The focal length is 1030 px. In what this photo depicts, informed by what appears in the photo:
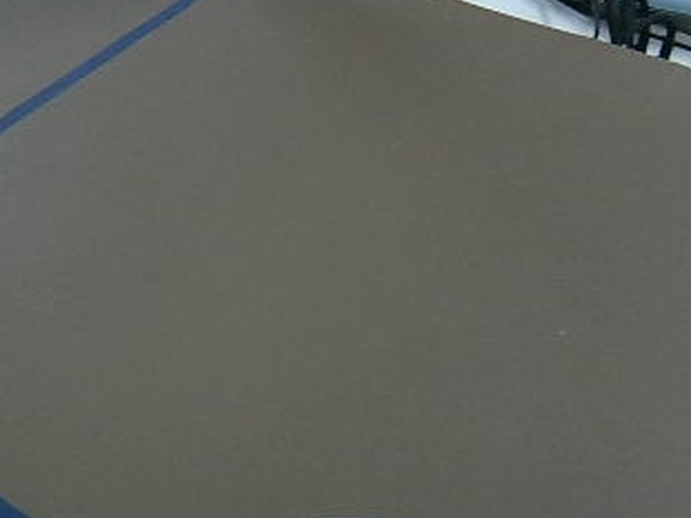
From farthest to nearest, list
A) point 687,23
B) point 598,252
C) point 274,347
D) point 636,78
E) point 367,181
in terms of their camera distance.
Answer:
1. point 687,23
2. point 636,78
3. point 367,181
4. point 598,252
5. point 274,347

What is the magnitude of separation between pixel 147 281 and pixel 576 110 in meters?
0.232

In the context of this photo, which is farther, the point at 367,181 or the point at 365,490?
the point at 367,181

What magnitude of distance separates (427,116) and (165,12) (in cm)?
18.0

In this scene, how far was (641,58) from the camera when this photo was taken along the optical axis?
55.7 centimetres

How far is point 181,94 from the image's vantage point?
0.537 meters

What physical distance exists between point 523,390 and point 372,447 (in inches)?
2.50

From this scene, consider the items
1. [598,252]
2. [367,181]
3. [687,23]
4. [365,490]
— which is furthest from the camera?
[687,23]

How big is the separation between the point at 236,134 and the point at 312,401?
0.577 ft

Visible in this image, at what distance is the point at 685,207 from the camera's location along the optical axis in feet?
1.534

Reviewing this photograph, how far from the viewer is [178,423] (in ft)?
1.227

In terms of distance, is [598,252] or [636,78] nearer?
[598,252]

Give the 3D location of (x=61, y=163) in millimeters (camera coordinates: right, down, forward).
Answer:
(-138, -46, 493)

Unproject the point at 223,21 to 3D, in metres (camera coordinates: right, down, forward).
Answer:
(-0.070, -0.135, 0.592)

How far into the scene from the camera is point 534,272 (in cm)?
43.6

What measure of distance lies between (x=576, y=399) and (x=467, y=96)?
20.0 cm

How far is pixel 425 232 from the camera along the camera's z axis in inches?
17.91

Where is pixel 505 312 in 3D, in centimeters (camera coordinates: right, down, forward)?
(6.4, 2.2, 41.9)

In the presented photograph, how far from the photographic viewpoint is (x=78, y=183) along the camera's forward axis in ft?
1.579

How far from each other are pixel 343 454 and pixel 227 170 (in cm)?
17.6

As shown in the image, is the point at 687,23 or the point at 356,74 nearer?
the point at 356,74

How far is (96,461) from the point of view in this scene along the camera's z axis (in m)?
0.360

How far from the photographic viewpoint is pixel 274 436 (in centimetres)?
37.0
